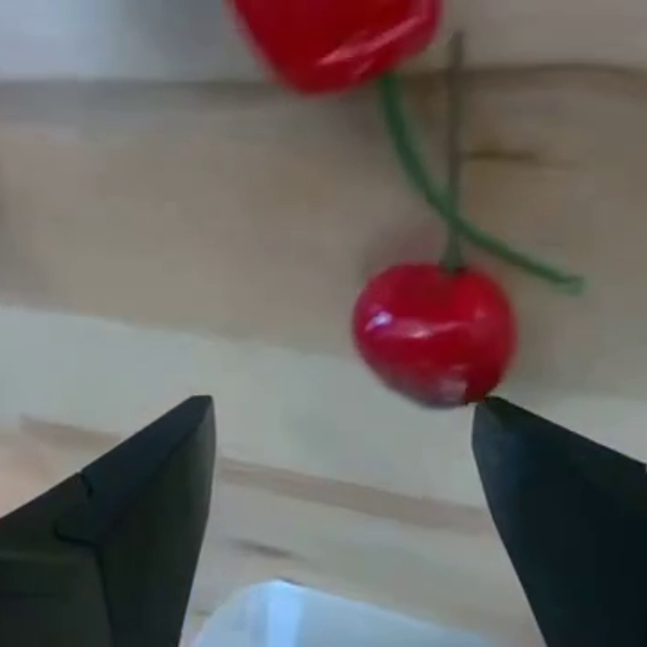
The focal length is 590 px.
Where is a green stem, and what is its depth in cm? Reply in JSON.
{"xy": [477, 236], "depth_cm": 9.0}
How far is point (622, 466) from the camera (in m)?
0.077
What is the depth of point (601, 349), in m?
0.100
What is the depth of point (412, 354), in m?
0.086
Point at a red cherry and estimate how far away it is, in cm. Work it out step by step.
Pixel: (434, 322)
Edges: (354, 336), (514, 336)
Apparent size = 514 − 354 = 160 px
Physical size ≈ 2.4 cm
Depth = focal length × physical size / apparent size = 590 × 2.4 / 160 = 8.8 cm
